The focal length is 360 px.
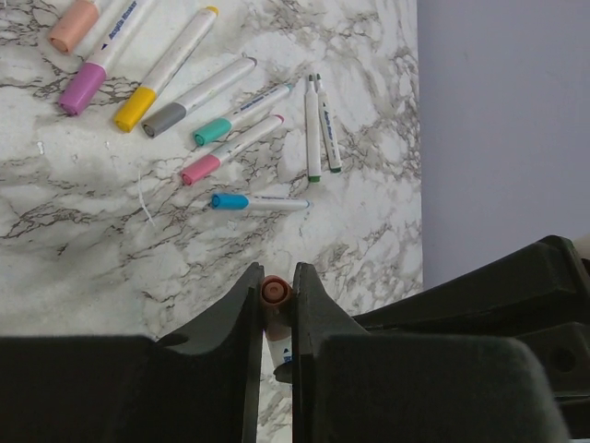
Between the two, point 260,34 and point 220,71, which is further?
point 260,34

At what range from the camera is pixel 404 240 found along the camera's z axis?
0.639 meters

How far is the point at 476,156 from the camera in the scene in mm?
659

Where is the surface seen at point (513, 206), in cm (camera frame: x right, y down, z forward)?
(38.6, -3.6, 64.2)

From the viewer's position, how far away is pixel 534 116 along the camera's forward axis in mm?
598

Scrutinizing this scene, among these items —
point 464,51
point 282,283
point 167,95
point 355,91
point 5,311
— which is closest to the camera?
point 282,283

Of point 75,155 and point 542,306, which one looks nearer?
point 542,306

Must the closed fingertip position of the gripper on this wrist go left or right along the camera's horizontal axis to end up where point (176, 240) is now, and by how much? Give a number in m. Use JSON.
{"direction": "left", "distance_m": 0.082}

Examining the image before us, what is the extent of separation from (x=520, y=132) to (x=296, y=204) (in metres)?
0.478

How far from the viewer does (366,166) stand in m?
0.507

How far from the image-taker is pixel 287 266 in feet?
1.222

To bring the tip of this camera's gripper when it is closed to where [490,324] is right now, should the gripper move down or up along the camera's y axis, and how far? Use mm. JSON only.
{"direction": "down", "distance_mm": 22}

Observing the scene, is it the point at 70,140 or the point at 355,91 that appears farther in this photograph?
the point at 355,91

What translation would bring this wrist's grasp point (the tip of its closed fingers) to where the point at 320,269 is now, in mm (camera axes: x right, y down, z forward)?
(33, 31, 275)

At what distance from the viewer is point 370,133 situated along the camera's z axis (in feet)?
1.674

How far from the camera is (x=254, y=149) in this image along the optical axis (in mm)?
326

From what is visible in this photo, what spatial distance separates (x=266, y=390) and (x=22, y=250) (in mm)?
252

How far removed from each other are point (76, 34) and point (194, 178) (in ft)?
0.350

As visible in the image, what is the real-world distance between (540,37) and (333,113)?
1.352 feet

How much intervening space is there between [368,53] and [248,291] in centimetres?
47.9

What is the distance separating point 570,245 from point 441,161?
591 millimetres

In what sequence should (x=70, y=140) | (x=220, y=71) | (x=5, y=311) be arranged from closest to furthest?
(x=5, y=311), (x=70, y=140), (x=220, y=71)

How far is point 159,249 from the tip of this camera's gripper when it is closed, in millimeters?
139

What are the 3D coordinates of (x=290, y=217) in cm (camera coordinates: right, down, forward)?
(-0.8, -0.9, 37.3)

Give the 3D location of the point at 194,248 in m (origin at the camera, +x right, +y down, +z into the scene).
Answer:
(-0.080, 0.017, 0.279)

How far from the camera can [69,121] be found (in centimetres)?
20.4

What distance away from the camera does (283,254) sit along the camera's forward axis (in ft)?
1.205
